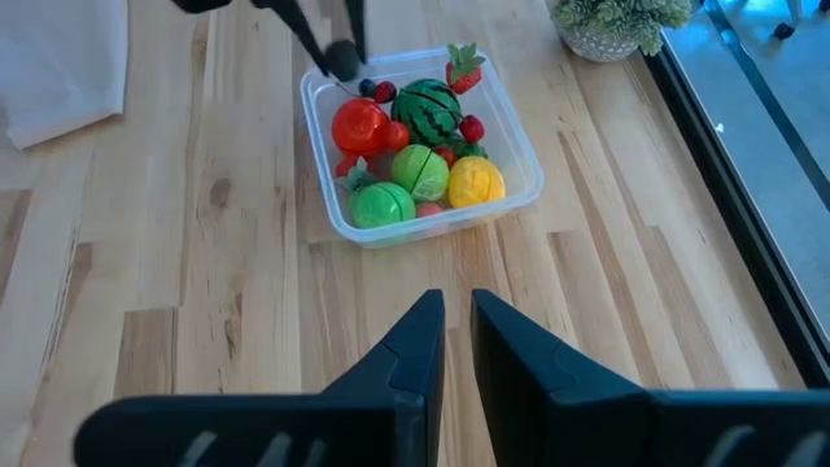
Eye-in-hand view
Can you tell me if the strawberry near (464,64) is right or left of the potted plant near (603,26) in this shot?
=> left
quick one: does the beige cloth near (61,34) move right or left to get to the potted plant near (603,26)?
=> right
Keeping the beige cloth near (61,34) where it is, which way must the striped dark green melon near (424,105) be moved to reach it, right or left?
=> left
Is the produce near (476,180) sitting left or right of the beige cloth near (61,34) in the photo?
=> right
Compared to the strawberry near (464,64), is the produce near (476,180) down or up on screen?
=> down
